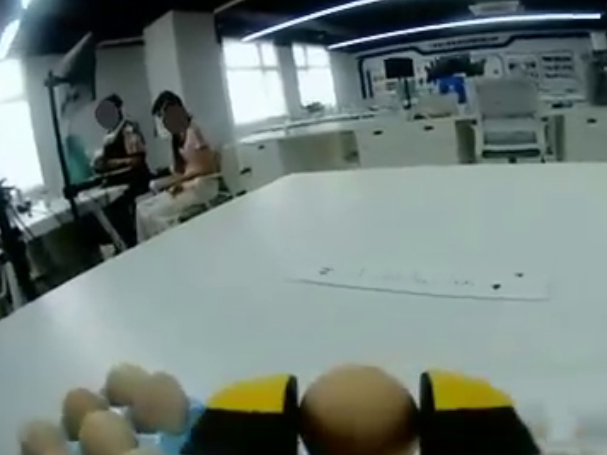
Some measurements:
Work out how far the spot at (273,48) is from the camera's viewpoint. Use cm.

543.8 centimeters

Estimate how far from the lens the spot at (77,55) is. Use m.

1.391 meters

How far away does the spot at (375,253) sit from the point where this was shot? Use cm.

46.0 centimeters

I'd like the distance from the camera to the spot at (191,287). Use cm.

47.4 centimeters

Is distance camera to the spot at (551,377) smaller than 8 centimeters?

no

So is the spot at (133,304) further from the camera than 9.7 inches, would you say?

yes

